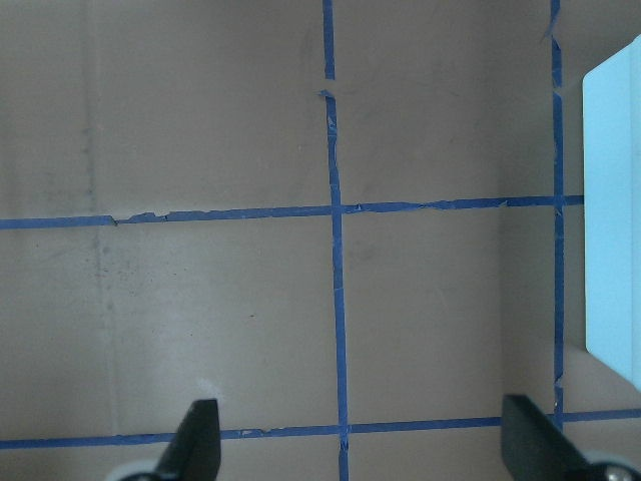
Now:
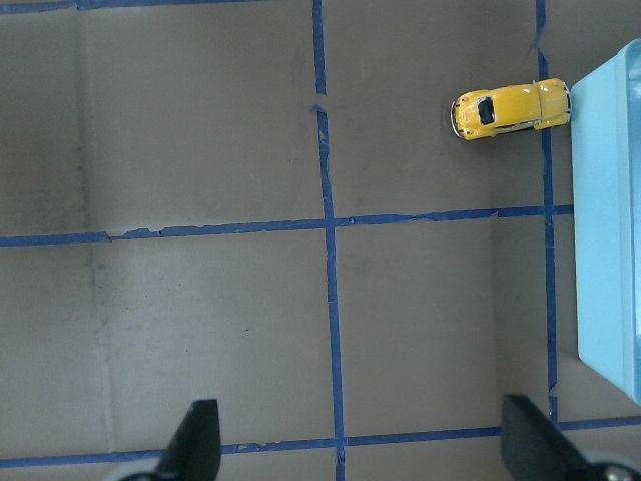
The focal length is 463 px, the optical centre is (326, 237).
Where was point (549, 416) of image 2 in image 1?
[553, 410]
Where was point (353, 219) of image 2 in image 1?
[360, 206]
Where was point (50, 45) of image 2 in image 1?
[57, 26]
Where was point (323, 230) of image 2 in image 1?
[329, 217]
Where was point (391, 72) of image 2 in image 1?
[401, 57]
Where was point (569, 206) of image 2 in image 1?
[579, 197]
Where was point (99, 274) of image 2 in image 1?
[105, 257]
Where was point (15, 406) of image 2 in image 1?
[20, 388]
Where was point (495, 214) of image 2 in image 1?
[504, 204]
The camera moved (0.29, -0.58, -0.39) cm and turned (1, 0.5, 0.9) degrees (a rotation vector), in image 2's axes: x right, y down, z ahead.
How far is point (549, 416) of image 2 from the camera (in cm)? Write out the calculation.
In image 1: (553, 410)
Lens distortion: small
Corrected for the turn = (553, 410) rotated by (-1, -0.5, -0.9) degrees = (552, 415)
Parallax in x = 552 - 549 = 3 px, too small to triangulate
Depth ≈ 51.4 cm
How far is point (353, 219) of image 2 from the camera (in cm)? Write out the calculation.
In image 1: (360, 206)
Lens distortion: small
Corrected for the turn = (360, 206) rotated by (-1, -0.5, -0.9) degrees = (355, 214)
Parallax in y = 214 - 219 = -5 px, too small to triangulate
Depth ≈ 49.3 cm
